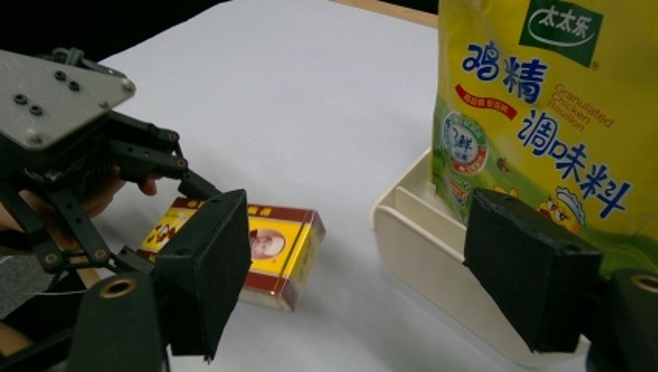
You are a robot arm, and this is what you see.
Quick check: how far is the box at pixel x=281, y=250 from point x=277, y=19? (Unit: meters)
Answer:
0.485 meters
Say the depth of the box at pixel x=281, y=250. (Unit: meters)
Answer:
0.200 meters
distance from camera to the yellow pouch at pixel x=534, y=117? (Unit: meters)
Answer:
0.159 meters
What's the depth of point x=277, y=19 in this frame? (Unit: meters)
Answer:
0.562 meters
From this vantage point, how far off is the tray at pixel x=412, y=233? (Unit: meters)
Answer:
0.181 meters
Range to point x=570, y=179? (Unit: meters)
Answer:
0.146 meters
